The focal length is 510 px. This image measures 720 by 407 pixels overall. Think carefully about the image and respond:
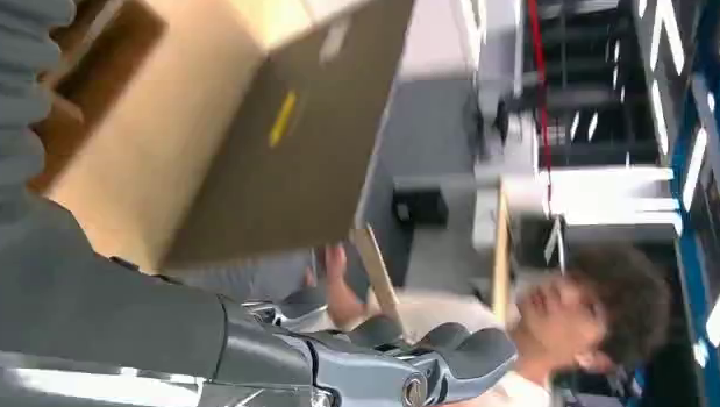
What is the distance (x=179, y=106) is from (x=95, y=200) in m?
0.14

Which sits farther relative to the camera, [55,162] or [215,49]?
[215,49]

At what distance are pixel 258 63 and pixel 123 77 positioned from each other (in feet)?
1.24

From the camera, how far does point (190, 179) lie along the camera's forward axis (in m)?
0.56

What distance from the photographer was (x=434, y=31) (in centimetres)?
79.9

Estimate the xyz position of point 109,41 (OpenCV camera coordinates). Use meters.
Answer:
(-0.173, -0.113, 0.355)

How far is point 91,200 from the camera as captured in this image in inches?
17.92

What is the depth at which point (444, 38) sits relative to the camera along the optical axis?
2.640 ft

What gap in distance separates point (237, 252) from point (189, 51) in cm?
26.4

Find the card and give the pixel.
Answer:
(373, 275)

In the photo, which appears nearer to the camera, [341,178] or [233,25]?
[341,178]

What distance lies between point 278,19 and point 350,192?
0.45 metres

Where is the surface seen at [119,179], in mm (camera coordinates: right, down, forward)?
(-225, -23, 482)

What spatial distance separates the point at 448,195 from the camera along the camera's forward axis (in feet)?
11.30

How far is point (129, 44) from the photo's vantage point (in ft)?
1.14

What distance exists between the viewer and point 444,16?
778 millimetres

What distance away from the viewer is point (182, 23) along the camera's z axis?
0.56 meters
